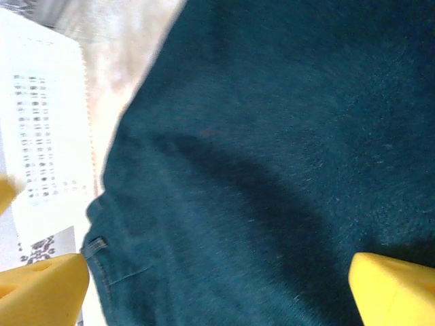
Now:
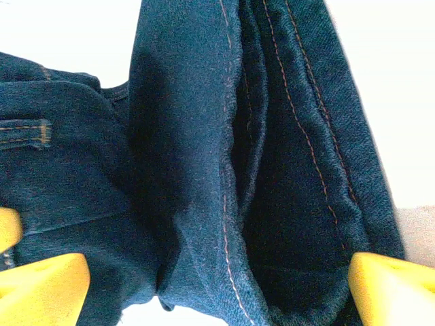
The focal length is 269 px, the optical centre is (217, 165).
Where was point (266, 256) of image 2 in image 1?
out of view
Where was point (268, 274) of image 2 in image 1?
out of view
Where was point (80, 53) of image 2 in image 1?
[63, 113]
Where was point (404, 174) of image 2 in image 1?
out of view
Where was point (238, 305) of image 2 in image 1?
out of view
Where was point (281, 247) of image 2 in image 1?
out of view
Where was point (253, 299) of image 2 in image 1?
out of view
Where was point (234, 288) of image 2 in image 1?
out of view
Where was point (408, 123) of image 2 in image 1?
out of view
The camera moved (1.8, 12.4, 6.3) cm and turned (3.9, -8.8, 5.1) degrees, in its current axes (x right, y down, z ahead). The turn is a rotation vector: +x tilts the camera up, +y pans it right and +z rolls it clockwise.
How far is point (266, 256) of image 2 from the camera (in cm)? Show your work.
Match in image 1: out of view, so can't triangulate
Depth by eye ≈ 12.3 cm
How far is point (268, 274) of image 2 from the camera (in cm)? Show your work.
Match in image 1: out of view, so can't triangulate
Depth by eye ≈ 11.5 cm
